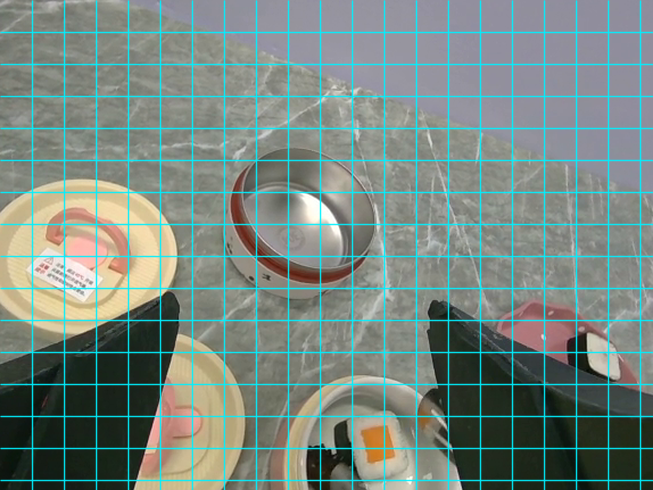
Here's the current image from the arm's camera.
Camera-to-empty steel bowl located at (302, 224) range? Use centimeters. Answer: 38.6 cm
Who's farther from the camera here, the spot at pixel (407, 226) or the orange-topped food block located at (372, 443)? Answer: The spot at pixel (407, 226)
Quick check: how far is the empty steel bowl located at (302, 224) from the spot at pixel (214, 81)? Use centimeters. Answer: 17.7 cm
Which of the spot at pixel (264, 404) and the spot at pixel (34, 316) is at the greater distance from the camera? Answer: The spot at pixel (264, 404)
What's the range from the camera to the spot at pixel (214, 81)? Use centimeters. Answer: 43.8 cm
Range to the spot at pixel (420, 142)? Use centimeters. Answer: 52.2 cm
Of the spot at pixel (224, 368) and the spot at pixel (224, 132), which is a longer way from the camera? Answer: The spot at pixel (224, 132)
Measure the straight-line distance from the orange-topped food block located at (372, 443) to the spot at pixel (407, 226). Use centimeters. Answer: 22.5 cm
